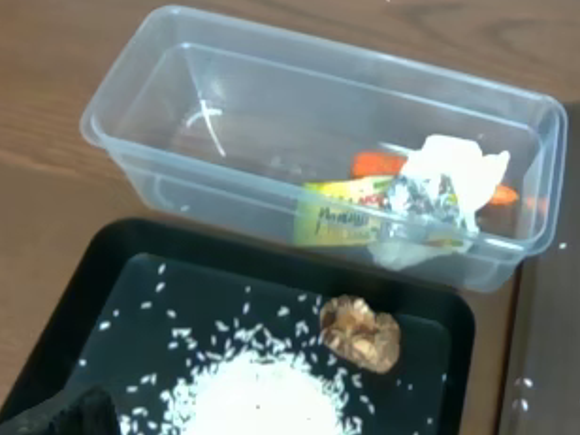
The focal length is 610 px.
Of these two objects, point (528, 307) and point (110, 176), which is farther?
point (110, 176)

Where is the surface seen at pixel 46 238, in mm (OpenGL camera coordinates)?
(-180, -15, -506)

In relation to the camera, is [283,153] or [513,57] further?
[513,57]

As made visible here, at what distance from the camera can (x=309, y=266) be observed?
1.454ft

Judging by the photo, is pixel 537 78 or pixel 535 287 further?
pixel 537 78

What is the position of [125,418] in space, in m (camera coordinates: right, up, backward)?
(-0.104, -0.131, -0.430)

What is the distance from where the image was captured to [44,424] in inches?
3.37

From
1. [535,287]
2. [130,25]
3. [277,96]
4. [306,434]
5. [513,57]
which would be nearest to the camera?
[306,434]

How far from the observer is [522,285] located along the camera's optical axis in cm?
44.5

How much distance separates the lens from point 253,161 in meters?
0.524

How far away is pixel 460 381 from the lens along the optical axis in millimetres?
407

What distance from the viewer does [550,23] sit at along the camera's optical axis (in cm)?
58.7

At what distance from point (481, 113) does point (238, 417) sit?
10.97 inches

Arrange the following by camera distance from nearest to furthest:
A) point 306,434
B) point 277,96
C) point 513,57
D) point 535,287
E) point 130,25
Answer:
1. point 306,434
2. point 535,287
3. point 277,96
4. point 513,57
5. point 130,25

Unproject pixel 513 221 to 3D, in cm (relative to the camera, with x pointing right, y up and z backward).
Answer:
(17.5, -0.3, -46.0)

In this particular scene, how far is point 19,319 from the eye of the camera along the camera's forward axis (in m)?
0.476

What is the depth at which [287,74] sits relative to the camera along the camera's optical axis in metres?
0.494

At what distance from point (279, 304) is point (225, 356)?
2.06 inches

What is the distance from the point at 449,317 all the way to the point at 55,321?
0.856ft

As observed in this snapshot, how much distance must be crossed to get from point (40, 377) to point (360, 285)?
0.212 metres

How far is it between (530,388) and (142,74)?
365 mm

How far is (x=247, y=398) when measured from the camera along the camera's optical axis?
42.9 centimetres

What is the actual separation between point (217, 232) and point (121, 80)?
0.429 ft
